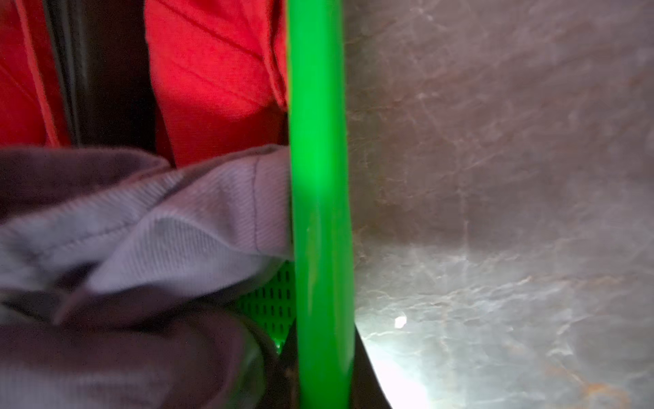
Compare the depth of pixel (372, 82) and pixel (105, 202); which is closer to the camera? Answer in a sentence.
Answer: Pixel (372, 82) and pixel (105, 202) differ in depth, and the closer of them is pixel (105, 202).
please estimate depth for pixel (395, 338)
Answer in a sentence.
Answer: The camera is separated from pixel (395, 338) by 14.4 cm.
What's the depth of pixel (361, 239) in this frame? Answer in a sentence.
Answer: From the look of it, pixel (361, 239) is 15.3 cm from the camera.
